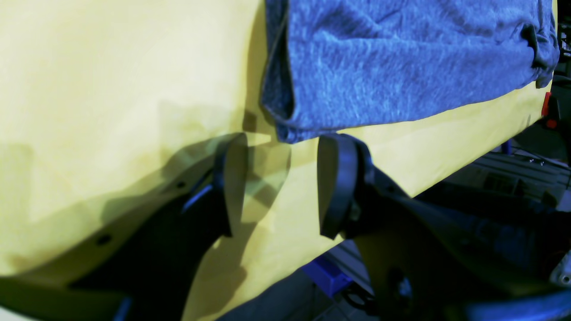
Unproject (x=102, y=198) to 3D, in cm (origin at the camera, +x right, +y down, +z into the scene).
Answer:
(-6.8, 1.3, 8.8)

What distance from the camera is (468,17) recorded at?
7.22 inches

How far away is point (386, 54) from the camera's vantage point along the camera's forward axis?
131mm

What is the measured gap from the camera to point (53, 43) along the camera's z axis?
6.8 cm

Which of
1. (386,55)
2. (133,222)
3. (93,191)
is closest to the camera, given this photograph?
(133,222)

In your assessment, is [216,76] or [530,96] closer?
[216,76]

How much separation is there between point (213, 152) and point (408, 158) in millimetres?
180

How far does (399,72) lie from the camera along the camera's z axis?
0.145 meters

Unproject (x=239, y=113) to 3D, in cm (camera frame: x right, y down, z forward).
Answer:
(-2.3, -2.2, 10.9)

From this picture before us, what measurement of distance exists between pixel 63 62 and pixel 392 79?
0.150 metres

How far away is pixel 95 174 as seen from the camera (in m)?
0.084

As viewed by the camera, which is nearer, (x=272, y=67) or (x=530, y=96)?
(x=272, y=67)

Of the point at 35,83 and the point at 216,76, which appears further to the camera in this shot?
the point at 216,76

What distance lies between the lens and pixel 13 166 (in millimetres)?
71

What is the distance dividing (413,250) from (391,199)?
16mm

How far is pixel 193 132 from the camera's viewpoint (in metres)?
0.100

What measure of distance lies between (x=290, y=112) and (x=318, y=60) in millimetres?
28

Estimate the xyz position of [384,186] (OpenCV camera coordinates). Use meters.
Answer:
(0.033, 0.008, 0.083)

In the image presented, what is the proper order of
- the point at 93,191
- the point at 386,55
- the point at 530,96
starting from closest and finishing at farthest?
the point at 93,191, the point at 386,55, the point at 530,96

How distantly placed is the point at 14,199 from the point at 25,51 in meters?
0.045

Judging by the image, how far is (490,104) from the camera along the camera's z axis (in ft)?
0.992

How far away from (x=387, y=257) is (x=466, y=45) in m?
0.181

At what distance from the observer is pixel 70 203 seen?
8.2cm
